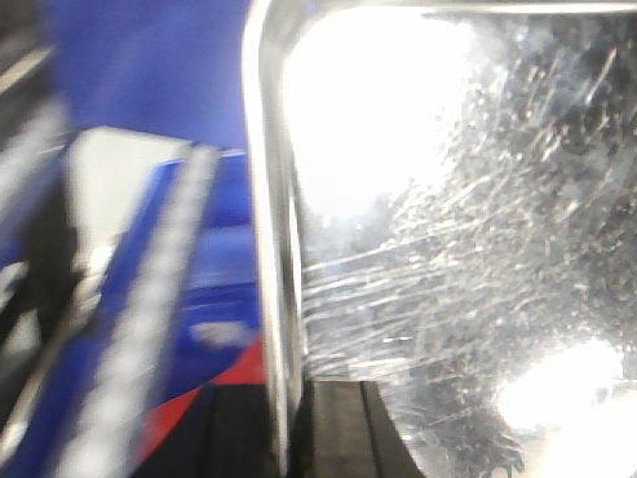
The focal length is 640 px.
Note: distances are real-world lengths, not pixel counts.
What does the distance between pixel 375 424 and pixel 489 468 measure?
0.327 ft

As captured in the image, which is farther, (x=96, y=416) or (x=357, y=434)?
(x=96, y=416)

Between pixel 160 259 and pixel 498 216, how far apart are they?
0.424 meters

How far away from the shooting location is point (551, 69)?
0.190 metres

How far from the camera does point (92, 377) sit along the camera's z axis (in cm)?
39.1

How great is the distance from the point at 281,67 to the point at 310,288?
6.0 cm

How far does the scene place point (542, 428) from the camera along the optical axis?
0.615 ft

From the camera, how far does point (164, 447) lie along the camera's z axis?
90 mm

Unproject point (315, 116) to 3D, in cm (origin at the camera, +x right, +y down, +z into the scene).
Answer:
(-0.1, -3.4, 17.5)

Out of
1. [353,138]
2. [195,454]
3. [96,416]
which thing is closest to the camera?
[195,454]

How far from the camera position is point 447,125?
0.184 metres

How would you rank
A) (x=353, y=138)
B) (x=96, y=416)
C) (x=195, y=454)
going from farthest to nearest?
(x=96, y=416)
(x=353, y=138)
(x=195, y=454)

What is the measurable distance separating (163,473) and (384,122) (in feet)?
0.401

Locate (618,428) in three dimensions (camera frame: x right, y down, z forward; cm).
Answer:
(8.5, 5.4, 19.0)

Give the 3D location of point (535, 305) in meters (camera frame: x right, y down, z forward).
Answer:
(0.062, 0.019, 0.190)

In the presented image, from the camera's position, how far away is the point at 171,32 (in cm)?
55.1

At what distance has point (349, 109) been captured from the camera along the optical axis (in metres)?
0.179

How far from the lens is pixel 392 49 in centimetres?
18.0

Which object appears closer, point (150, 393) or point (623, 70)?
point (623, 70)

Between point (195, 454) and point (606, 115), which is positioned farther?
point (606, 115)

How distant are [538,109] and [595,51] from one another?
0.024 meters

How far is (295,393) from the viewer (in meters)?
0.107

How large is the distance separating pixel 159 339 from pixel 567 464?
12.12 inches
